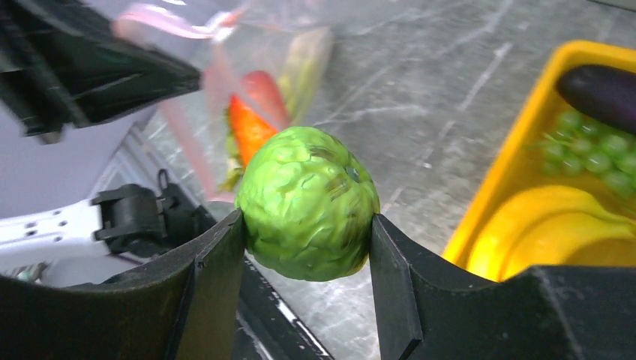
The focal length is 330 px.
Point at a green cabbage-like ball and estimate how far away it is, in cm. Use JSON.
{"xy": [307, 202], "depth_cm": 12.5}
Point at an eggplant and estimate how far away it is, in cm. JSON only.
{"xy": [604, 90], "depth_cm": 28.0}
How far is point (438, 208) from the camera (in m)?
0.379
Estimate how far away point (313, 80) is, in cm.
44.3
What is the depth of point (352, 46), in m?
0.484
